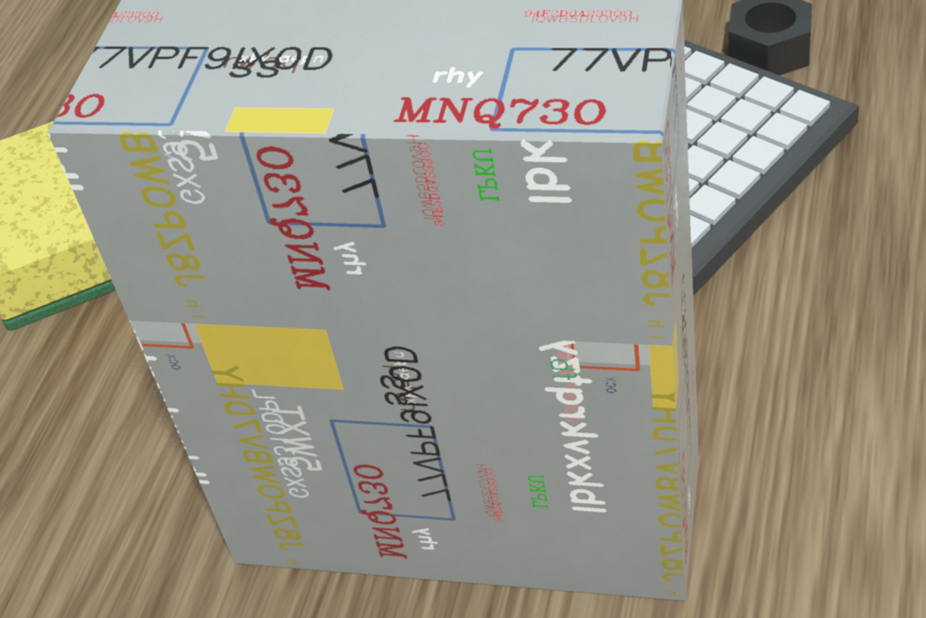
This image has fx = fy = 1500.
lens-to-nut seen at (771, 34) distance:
28.1 inches
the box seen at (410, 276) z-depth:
17.1 inches
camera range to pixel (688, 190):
18.4 inches
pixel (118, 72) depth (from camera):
17.0 inches
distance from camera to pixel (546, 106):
15.5 inches
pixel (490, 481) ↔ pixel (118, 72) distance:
7.1 inches
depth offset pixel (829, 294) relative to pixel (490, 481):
4.8 inches
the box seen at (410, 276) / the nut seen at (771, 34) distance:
13.6 inches
